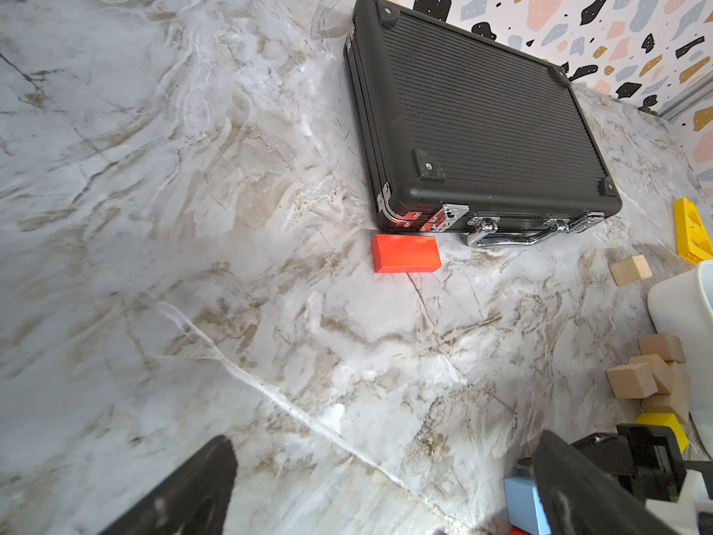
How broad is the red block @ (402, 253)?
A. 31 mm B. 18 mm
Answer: A
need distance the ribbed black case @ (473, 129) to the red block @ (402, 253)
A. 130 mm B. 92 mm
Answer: A
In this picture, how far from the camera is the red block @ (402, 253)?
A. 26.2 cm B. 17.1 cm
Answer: A
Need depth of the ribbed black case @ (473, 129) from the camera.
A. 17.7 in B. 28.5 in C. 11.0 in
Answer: C
